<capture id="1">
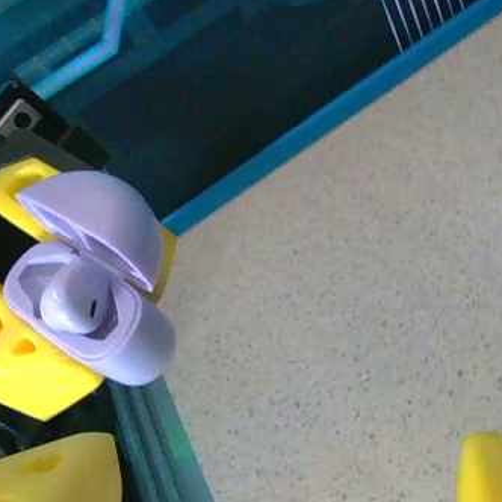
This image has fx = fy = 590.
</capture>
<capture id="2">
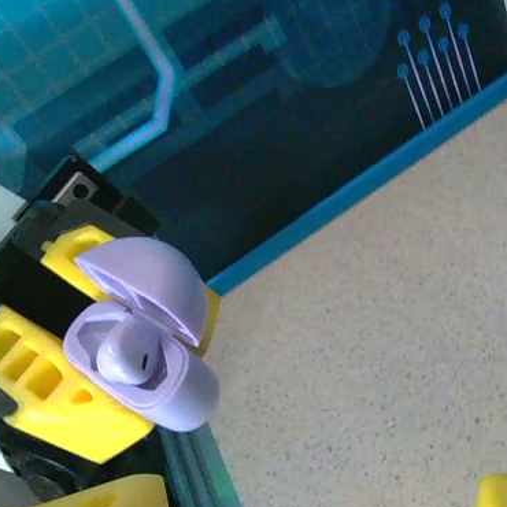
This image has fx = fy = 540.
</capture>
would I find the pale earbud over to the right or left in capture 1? left
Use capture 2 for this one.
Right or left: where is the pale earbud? left
